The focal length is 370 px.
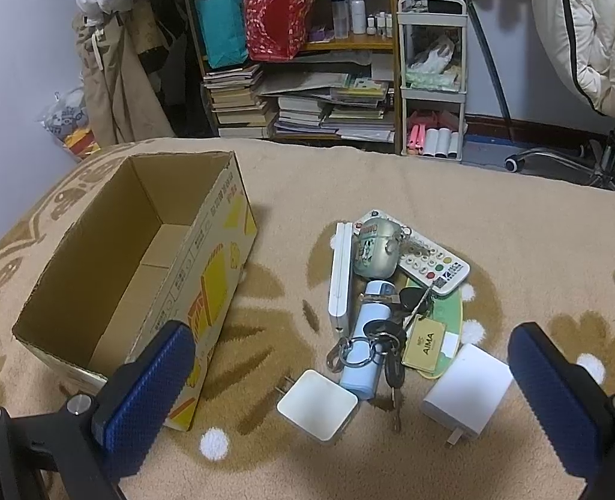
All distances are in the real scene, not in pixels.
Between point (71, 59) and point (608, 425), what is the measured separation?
5.525 feet

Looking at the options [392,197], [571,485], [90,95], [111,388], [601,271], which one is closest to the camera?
[111,388]

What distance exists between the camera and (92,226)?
34.8cm

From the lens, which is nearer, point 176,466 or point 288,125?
point 176,466

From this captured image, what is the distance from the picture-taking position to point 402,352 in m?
0.29

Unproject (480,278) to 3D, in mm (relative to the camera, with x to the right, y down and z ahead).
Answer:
(170, 30, 338)

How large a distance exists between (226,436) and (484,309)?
10.04 inches

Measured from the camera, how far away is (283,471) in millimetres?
251

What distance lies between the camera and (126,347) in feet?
1.12

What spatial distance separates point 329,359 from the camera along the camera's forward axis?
0.32m

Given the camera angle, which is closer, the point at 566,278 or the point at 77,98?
the point at 566,278

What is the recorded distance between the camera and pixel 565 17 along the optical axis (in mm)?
453

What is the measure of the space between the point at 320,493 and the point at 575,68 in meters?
0.77

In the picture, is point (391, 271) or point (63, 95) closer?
point (391, 271)

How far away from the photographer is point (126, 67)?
1079 mm

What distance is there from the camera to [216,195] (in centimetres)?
31.9

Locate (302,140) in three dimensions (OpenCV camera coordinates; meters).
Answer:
(-0.021, -0.385, 1.265)

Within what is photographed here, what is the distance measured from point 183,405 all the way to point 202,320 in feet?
0.25

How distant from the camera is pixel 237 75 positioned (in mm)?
1116

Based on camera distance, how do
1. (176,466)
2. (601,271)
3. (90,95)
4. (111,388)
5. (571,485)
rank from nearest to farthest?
(111,388) < (571,485) < (176,466) < (601,271) < (90,95)

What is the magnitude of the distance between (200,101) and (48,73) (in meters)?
0.67

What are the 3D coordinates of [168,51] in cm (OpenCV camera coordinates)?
(-54.3, -72.1, 117.8)

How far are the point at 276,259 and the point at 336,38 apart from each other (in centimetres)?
91.1
